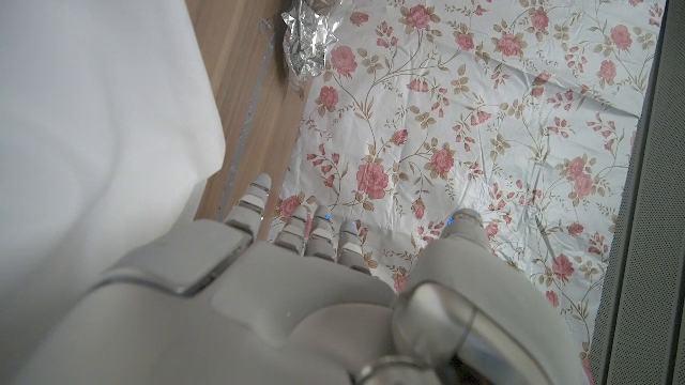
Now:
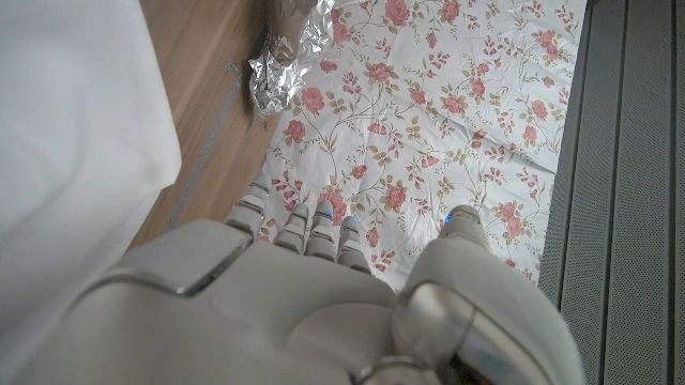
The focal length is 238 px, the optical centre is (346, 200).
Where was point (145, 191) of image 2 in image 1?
[193, 181]
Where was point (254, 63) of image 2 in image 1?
[286, 17]
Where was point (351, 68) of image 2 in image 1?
[385, 17]
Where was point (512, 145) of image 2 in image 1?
[583, 88]
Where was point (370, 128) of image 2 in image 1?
[410, 86]
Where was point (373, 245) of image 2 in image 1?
[419, 216]
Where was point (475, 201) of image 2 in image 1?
[536, 159]
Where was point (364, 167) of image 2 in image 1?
[405, 131]
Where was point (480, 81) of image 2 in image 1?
[542, 11]
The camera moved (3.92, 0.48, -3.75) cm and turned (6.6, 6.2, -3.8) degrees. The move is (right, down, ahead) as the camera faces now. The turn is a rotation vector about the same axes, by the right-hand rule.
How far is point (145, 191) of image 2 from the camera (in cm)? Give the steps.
In image 1: (193, 181)
Lens distortion: small
With the camera's turn undone = (193, 181) rotated by (-6.6, -6.2, 3.8) degrees = (156, 196)
Disparity in x = 156 - 145 = 11 px
Pixels from centre = 156 - 346 = -190 px
Depth = (focal length × move right - pixels from centre × move ahead) / disparity = (238 × 3.92 - (-190) × (-3.75)) / 11 = (932.96 - 712.5) / 11 = 220.46 / 11 = 20.0 cm
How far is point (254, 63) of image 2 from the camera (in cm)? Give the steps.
In image 1: (286, 17)
Lens distortion: small, but non-square pixels can throw off triangulation
Estimated depth ≈ 32.2 cm
